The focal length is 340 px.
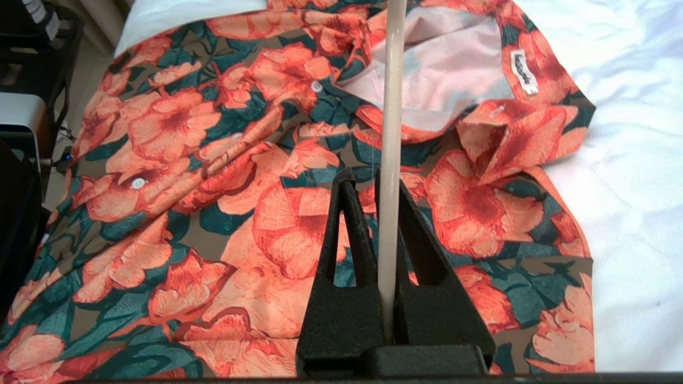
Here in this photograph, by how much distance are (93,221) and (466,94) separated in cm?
37.9

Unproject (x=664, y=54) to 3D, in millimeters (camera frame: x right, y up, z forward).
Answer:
(312, 135, 332)

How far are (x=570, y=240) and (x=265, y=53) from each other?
0.362 m

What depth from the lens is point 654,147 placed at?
28.4 cm

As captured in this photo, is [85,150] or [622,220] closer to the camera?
[622,220]

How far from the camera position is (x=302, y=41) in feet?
1.380

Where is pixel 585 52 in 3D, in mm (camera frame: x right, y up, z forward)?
(255, 148, 358)

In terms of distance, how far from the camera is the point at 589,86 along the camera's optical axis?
33.3cm

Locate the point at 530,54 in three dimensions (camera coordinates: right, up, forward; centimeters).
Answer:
(19.2, 14.2, 35.0)

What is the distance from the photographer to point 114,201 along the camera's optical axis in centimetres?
33.0

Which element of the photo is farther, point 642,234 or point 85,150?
point 85,150

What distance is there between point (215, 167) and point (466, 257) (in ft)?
0.757

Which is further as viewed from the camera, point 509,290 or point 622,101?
point 622,101

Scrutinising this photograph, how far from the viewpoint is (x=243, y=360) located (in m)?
0.229

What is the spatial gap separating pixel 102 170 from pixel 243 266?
0.213 m

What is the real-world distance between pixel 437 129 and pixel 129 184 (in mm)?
299

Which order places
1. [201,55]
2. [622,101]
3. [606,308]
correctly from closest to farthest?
[606,308] → [622,101] → [201,55]

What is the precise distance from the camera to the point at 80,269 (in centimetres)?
29.7

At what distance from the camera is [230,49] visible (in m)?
0.444

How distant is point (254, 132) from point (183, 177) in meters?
0.078

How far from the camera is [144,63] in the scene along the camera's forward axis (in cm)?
44.8

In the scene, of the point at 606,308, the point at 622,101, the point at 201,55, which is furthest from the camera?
the point at 201,55

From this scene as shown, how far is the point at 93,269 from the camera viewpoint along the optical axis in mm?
294
